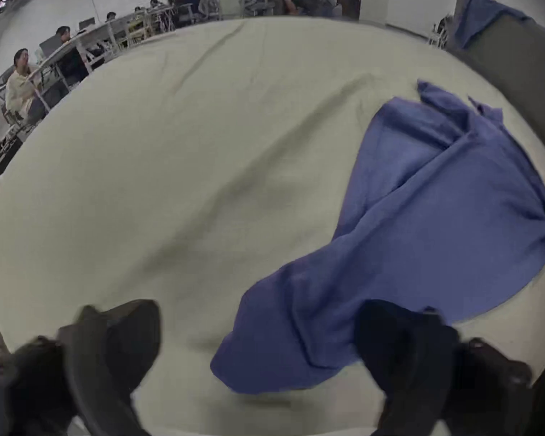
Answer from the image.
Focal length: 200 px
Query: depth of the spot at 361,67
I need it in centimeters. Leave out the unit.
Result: 31.3
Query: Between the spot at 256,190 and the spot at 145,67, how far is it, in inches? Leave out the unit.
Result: 21.6
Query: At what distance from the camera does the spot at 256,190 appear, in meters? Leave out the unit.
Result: 0.178
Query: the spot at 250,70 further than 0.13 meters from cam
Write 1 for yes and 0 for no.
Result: 1
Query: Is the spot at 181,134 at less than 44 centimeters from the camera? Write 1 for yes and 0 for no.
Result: 1
